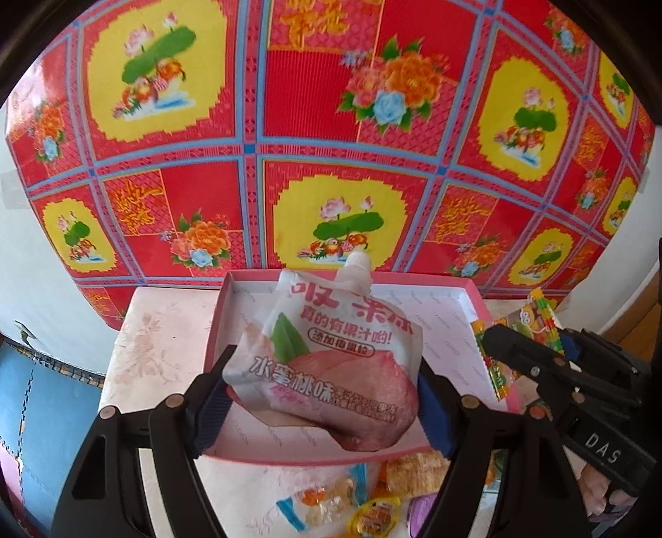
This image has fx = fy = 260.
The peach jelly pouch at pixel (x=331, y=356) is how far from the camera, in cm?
8.6
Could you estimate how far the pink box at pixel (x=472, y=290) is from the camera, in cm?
26.4
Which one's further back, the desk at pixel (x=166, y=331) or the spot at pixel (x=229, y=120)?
desk at pixel (x=166, y=331)
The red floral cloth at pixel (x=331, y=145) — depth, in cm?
15.7
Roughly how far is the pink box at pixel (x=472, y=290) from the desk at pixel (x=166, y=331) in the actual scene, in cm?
34.1
